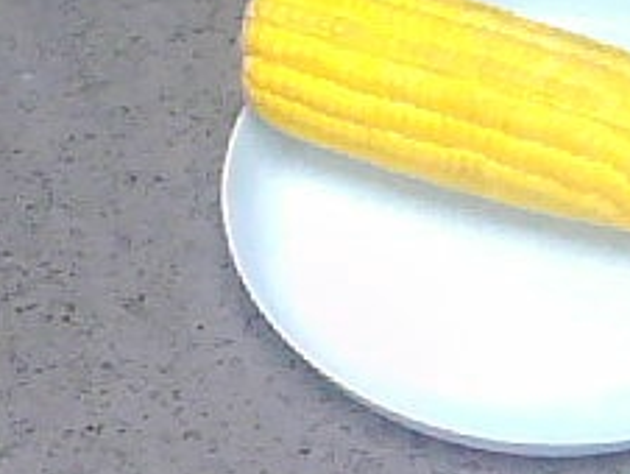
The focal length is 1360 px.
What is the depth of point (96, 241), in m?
0.416
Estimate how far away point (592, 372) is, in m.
0.368
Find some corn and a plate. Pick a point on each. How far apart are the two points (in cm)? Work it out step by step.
Corn: pixel (430, 85), depth ≈ 36.8 cm
Plate: pixel (492, 324), depth ≈ 38.0 cm
Gap across the image ≈ 6.6 cm
Depth gap = 38.0 - 36.8 = 1.2 cm
Straight-line distance = sqrt(gap across the image^2 + depth gap^2) = sqrt(6.6^2 + 1.2^2) = 6.7 cm
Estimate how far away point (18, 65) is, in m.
0.463
